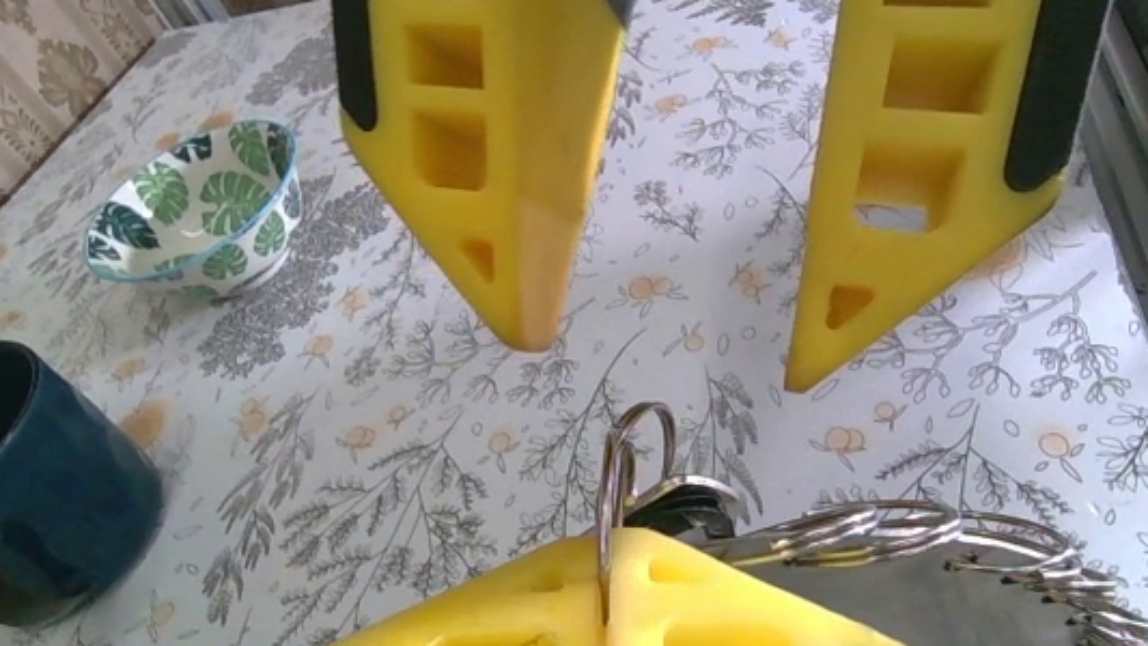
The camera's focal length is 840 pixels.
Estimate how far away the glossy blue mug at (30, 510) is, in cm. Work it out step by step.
Real size ≈ 10.3 cm
Edges: (30, 352), (30, 625)
Size in the image = 625 − 352 = 273 px
Depth = focal length × real size ÷ size in the image = 840 × 10.3 ÷ 273 = 31.7 cm
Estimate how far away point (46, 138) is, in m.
0.676
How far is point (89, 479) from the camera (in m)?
0.327
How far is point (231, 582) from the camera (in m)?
0.331
